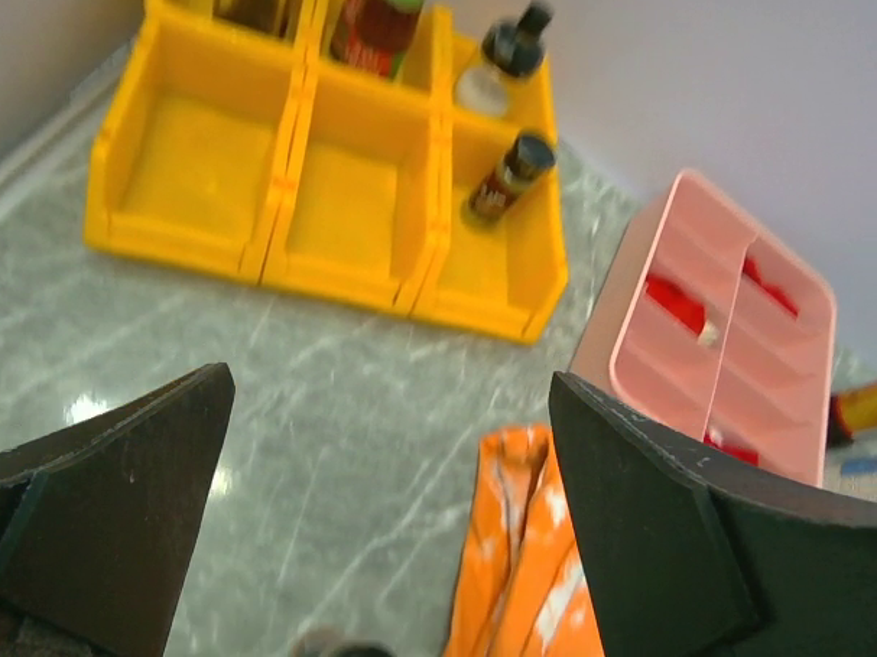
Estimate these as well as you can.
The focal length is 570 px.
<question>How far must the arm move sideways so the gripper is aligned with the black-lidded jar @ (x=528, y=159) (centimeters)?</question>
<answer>right by 9.8 centimeters</answer>
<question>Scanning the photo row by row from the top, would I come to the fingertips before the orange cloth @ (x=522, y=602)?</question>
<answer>yes</answer>
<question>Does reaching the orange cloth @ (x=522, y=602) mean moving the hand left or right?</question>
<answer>right</answer>
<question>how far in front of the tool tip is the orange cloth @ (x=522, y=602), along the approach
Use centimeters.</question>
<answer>approximately 1.3 centimeters</answer>
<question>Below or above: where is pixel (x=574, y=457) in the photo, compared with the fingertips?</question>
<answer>below</answer>
